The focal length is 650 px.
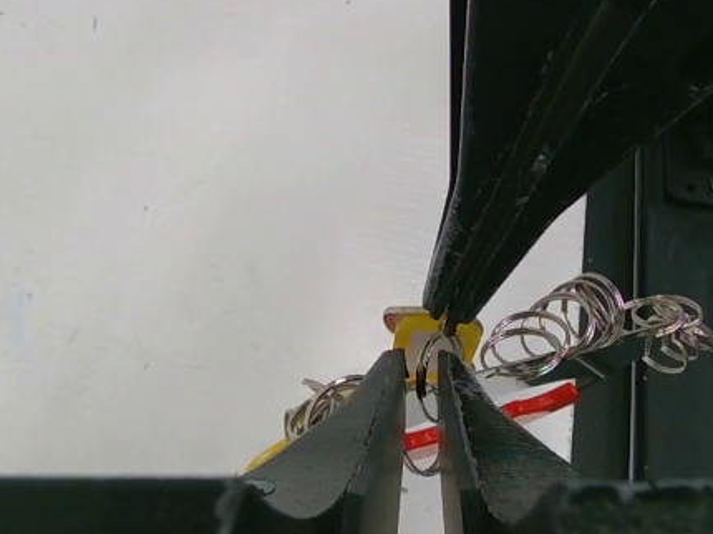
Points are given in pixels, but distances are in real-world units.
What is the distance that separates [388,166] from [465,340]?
0.876 ft

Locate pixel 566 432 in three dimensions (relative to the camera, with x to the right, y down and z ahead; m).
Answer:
(0.109, 0.086, 0.327)

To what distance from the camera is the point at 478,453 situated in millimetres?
89

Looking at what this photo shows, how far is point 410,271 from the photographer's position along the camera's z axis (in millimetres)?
374

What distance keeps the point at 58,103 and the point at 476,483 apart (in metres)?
0.433

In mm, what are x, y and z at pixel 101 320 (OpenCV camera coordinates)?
(-135, 29, 361)

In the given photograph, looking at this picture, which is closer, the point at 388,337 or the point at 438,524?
the point at 438,524

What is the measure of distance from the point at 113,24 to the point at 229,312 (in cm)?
24.2

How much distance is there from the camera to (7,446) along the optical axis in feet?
1.077

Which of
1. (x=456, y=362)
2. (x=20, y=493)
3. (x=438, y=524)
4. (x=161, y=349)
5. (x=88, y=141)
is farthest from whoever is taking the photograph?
(x=88, y=141)

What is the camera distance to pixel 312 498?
0.233 ft

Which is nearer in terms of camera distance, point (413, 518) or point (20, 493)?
point (20, 493)

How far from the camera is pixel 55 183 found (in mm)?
406

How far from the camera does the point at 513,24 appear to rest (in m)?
0.093

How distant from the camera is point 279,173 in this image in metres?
0.408

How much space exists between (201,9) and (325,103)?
125mm

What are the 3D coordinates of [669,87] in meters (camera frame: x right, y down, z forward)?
(0.046, -0.026, 0.091)

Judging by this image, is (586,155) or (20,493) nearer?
(20,493)

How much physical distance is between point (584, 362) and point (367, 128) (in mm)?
281

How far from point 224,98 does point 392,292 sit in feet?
0.581

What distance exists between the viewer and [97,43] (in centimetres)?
46.2

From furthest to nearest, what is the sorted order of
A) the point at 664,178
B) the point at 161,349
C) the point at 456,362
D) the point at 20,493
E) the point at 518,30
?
the point at 664,178
the point at 161,349
the point at 456,362
the point at 518,30
the point at 20,493

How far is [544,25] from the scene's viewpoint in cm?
9.1
